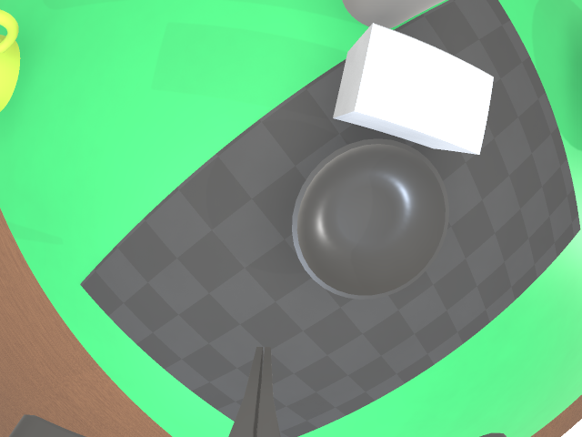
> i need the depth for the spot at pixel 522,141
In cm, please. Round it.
That's 18 cm.
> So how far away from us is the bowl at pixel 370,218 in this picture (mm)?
About 192 mm.
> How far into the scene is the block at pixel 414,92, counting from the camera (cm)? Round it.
That's 12 cm.
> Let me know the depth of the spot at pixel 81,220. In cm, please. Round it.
It's about 19 cm away.
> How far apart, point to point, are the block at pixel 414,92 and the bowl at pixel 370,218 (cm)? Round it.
approx 9 cm
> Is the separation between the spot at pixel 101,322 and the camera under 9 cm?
no
